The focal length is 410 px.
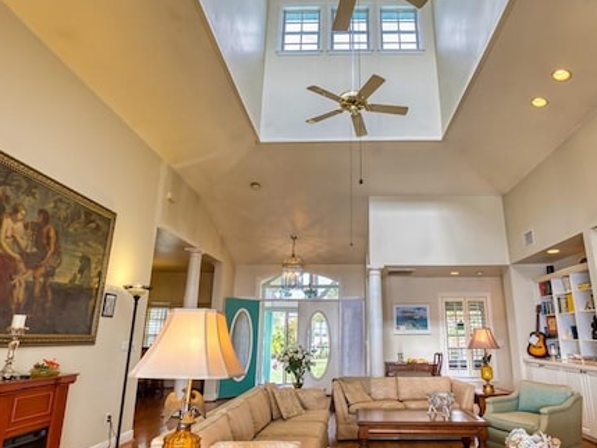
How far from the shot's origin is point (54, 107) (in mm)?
4007

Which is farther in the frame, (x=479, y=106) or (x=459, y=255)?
(x=459, y=255)

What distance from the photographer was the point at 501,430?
3.93m

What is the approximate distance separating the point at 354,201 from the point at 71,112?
15.2 feet

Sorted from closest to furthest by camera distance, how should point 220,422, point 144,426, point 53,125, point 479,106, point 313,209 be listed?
point 220,422, point 53,125, point 479,106, point 144,426, point 313,209

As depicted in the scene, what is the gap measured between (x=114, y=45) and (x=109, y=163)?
1318mm

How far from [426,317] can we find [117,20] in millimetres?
7018

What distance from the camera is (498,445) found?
3.95 m

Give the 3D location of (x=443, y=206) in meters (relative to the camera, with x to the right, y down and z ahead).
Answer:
(2.56, -0.30, 6.89)

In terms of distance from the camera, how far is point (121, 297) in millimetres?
5130

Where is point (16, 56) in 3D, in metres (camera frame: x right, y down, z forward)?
(-2.29, -1.38, 3.59)

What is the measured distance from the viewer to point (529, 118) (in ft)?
15.7

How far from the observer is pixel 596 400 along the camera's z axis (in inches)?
175

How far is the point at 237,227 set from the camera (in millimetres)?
8479

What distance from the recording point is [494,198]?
22.3 feet

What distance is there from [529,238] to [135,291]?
552 centimetres

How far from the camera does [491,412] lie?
4.29 m

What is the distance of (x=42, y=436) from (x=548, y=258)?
6510 millimetres

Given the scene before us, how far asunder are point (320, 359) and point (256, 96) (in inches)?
231

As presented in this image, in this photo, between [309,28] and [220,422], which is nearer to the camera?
[220,422]

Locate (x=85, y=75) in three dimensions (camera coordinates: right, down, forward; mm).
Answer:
(-2112, -1489, 4328)

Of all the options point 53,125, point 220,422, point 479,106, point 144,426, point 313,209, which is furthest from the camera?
point 313,209

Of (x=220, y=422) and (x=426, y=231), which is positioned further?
(x=426, y=231)
